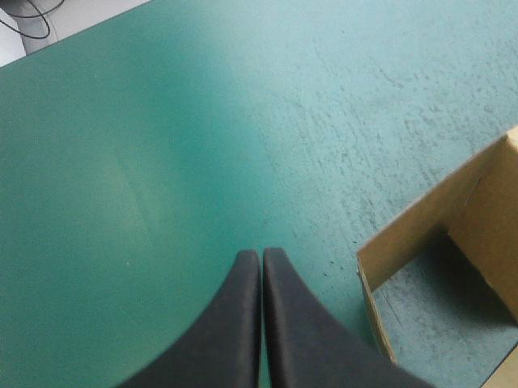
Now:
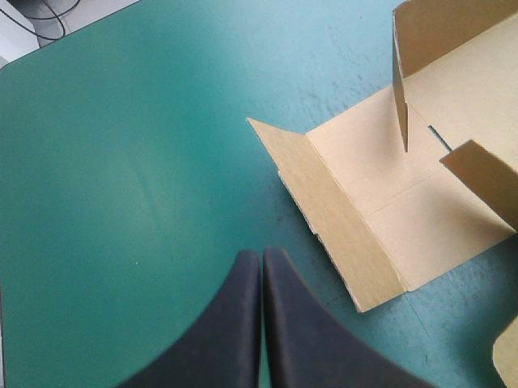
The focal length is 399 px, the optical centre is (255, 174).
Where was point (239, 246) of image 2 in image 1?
[228, 248]
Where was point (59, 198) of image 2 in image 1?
[48, 200]
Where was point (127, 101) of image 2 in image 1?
[117, 106]
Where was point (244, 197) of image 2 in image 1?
[232, 201]
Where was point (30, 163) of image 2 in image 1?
[18, 165]
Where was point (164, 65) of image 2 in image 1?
[154, 72]
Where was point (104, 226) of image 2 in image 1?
[93, 228]
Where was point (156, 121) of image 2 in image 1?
[146, 126]
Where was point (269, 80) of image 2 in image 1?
[257, 89]
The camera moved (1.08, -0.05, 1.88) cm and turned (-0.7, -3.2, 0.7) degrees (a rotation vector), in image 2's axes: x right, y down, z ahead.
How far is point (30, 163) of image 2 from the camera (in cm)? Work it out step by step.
Match in image 1: (18, 165)
Lens distortion: small
Without the rotation = (18, 165) rotated by (0.7, 3.2, -0.7) degrees = (47, 163)
Parallax in x = 47 - 30 = 17 px
Pixels from centre = 47 - 255 = -208 px
Depth = (focal length * move right - pixels from centre * move ahead) / parallax = (399 * 1.08 - (-208) * 1.88) / 17 = (430.92 - (-391.04)) / 17 = 821.96 / 17 = 48.4 cm
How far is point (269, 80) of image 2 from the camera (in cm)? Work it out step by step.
Match in image 1: (257, 89)
Lens distortion: small
Without the rotation = (257, 89) rotated by (0.7, 3.2, -0.7) degrees = (278, 84)
Parallax in x = 278 - 269 = 9 px, too small to triangulate
Depth by eye: about 44.9 cm
